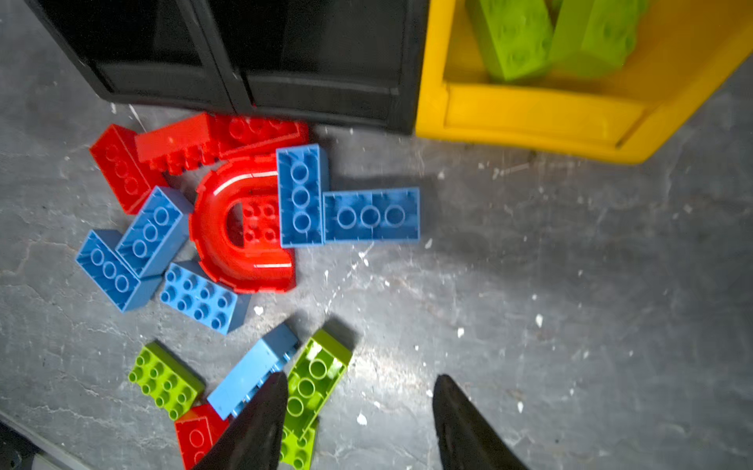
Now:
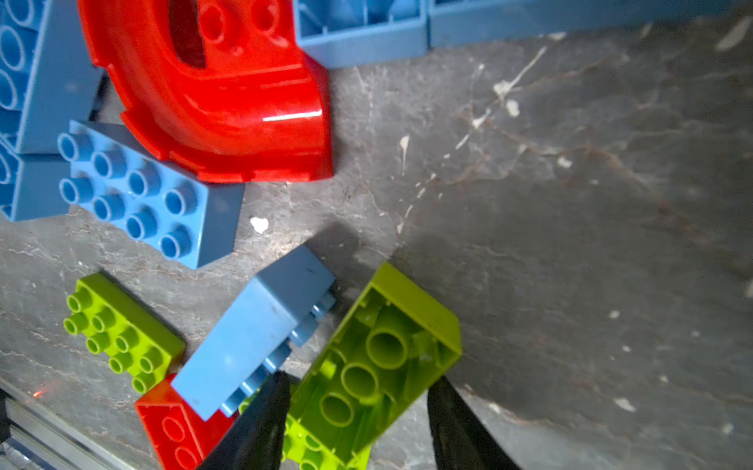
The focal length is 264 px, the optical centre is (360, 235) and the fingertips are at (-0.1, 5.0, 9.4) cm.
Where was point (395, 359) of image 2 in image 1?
[322, 374]
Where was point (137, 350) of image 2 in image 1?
[175, 390]
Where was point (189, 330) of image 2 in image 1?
[208, 376]
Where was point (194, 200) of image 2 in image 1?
[231, 301]
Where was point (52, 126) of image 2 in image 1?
[158, 263]
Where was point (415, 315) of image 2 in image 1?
[331, 352]
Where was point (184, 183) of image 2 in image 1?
[226, 293]
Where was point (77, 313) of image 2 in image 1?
[139, 367]
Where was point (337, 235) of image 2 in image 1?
[298, 315]
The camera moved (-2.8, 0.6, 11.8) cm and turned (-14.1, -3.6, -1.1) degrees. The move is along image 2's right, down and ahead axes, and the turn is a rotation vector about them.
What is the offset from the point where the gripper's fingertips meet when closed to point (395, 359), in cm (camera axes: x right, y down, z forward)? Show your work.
In image 1: (322, 374)
Lens distortion: small, but non-square pixels can throw off triangulation
Depth by eye ≈ 8.4 cm
Right of the camera ≈ 1.1 cm
Down from the camera ≈ 3.7 cm
Offset = (right, down, depth) - fingertips = (1.1, 3.7, 8.4) - (-0.1, 5.0, 9.4) = (1.2, -1.3, -1.0) cm
If I closed now, would that point be between the fingertips? maybe
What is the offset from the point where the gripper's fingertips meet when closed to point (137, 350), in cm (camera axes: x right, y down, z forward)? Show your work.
In image 1: (175, 390)
Lens distortion: small
Corrected for the turn = (175, 390) rotated by (14.1, 3.6, 1.1) degrees = (213, 305)
Parallax in x = 213 - 137 = 76 px
Pixels from centre = 213 - 360 = -147 px
Depth = (focal length × move right - pixels from centre × move ahead) / parallax = (264 × (-2.8) - (-147) × 11.8) / 76 = (-739.2 - (-1734.6)) / 76 = 995.4 / 76 = 13.1 cm
Right of the camera ≈ -11.1 cm
Down from the camera ≈ 5.3 cm
Offset = (right, down, depth) - fingertips = (-11.1, 5.3, 13.1) - (-0.1, 5.0, 9.4) = (-11.0, 0.3, 3.7) cm
If I closed now, would that point be between the fingertips? no
